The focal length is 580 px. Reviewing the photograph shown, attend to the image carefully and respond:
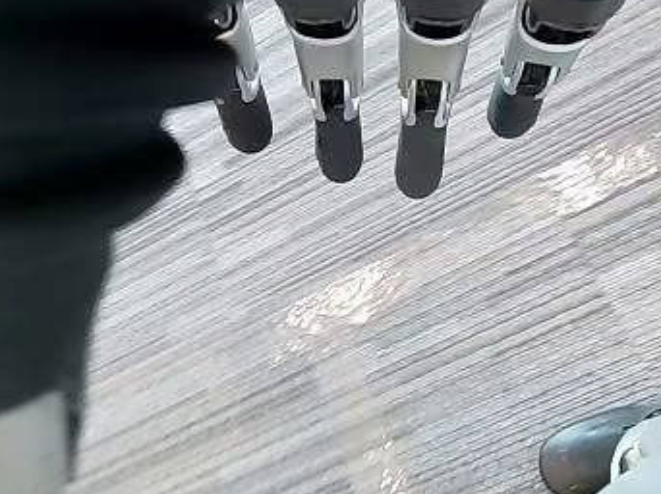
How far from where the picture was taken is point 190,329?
70.3cm

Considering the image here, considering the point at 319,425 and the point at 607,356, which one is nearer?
the point at 607,356

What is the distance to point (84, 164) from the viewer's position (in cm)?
5.2

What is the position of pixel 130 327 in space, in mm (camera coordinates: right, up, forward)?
(-240, -94, 740)

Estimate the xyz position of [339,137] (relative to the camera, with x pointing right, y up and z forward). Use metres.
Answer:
(0.002, 0.030, 0.157)

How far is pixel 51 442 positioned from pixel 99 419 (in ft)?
2.400

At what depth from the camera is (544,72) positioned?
0.135 metres

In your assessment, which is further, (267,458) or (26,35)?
(267,458)

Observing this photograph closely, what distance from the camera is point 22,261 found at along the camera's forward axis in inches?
2.12

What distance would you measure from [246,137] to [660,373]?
1.533ft

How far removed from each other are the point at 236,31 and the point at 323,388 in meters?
0.515

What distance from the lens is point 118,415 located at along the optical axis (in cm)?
73.0

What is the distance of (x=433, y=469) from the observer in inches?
22.42

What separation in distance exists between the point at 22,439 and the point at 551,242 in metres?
0.539

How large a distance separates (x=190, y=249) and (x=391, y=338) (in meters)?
0.273

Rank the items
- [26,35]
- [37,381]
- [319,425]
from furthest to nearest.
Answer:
[319,425] → [37,381] → [26,35]

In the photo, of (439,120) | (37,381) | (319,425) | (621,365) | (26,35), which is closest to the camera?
(26,35)

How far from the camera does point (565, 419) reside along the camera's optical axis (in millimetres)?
528

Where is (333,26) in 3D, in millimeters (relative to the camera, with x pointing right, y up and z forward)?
(1, 45, 114)

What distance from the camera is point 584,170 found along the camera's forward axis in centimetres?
54.5

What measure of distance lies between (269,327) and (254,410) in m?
0.089

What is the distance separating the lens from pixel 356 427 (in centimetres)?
60.5

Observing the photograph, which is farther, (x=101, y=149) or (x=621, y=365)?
(x=621, y=365)
